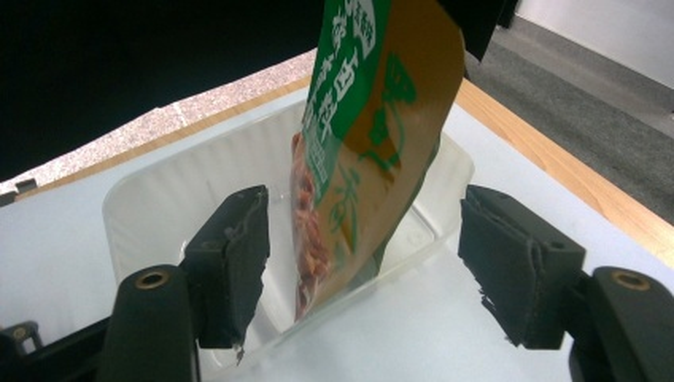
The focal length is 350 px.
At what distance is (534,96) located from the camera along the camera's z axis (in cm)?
134.4

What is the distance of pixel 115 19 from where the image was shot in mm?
935

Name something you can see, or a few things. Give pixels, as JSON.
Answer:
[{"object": "clear tray", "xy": [161, 198]}]

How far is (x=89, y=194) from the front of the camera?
354mm

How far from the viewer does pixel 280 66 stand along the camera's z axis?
1.544 meters

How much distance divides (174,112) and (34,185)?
1067 millimetres

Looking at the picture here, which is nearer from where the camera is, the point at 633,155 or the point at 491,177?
the point at 491,177

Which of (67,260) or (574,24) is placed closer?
(67,260)

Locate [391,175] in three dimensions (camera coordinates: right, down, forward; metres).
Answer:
(0.021, -0.006, 0.131)

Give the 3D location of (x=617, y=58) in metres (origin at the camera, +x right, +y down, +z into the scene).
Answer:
(1.070, -0.504, 1.305)

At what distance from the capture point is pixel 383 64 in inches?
5.03

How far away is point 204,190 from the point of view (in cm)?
28.7

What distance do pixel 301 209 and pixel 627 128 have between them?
1.473 metres

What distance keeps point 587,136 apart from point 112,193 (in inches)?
56.74

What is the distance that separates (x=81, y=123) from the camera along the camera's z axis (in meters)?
1.079

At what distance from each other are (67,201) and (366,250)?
0.350 m

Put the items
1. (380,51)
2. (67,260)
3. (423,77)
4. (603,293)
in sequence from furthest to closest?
(67,260)
(380,51)
(423,77)
(603,293)

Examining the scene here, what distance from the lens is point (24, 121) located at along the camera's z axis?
3.191 feet
